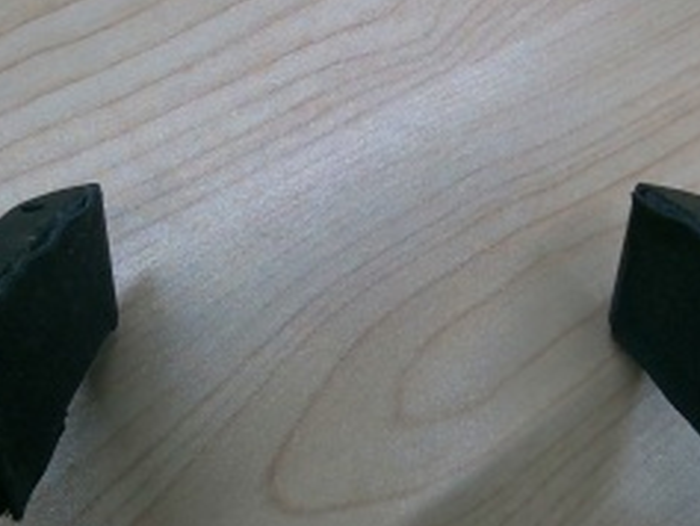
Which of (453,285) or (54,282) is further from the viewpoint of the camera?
(453,285)

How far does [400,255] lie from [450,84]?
0.122 ft

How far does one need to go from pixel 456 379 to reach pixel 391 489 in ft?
0.06

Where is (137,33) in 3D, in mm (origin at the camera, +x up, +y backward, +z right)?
(45, -122, -42)

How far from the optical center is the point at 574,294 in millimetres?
106

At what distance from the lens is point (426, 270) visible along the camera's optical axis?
107 millimetres

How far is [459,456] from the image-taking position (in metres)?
0.10

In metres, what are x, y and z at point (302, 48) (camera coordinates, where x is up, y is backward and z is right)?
(0.042, -0.123, -0.009)

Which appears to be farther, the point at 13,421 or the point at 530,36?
the point at 530,36

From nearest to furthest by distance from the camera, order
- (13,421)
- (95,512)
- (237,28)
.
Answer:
(13,421)
(95,512)
(237,28)

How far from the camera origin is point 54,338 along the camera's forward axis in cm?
7.6

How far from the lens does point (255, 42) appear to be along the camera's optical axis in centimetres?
12.3

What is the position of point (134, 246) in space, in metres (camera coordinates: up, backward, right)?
(0.003, -0.105, -0.036)

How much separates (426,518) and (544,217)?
0.05 meters

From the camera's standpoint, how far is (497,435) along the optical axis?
0.318 ft

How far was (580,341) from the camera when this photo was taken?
0.10 metres

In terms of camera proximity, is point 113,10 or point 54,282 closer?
point 54,282

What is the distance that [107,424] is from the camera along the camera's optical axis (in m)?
0.09

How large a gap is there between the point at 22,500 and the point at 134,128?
0.222 feet

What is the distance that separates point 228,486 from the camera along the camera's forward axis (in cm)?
9.2

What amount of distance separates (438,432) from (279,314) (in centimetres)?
3.0

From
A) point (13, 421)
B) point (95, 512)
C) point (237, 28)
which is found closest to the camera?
point (13, 421)

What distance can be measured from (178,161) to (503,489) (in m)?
0.07
